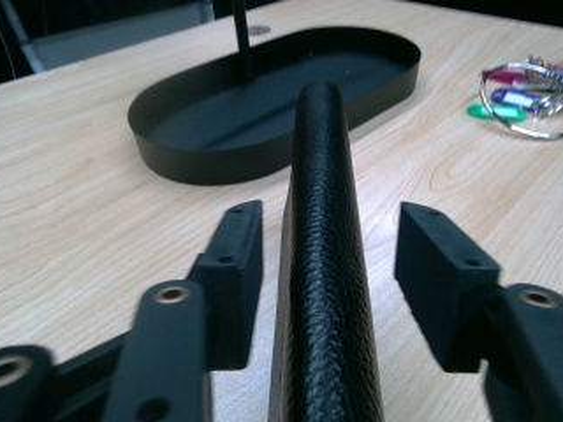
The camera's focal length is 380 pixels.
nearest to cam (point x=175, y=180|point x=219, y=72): point x=175, y=180
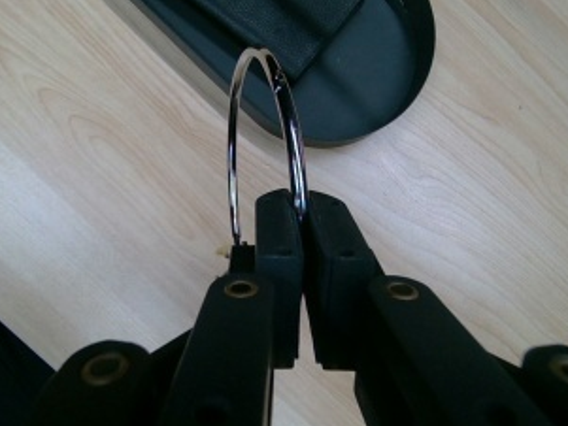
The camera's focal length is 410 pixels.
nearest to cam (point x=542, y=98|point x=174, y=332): point x=174, y=332
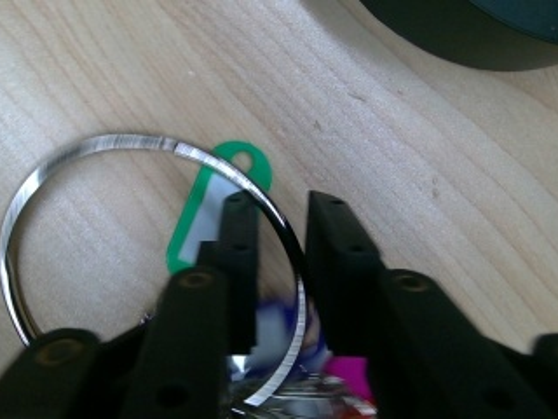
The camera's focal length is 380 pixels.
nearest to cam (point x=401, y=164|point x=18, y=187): point x=18, y=187
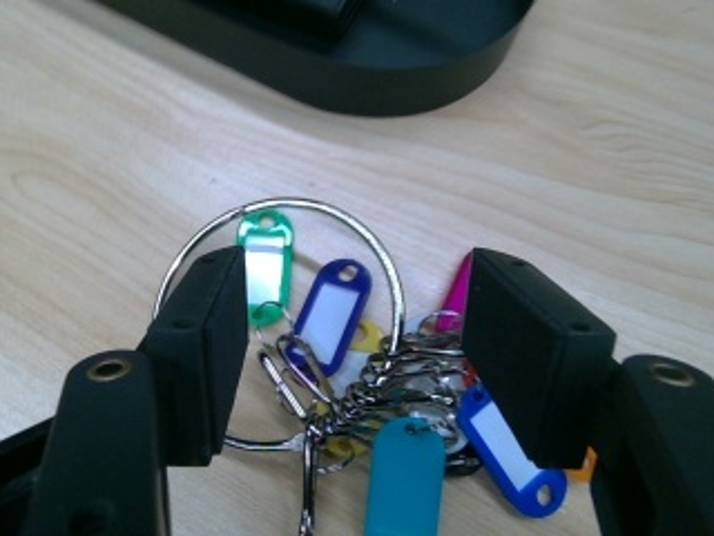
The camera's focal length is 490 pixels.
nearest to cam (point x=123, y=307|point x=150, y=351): point x=150, y=351
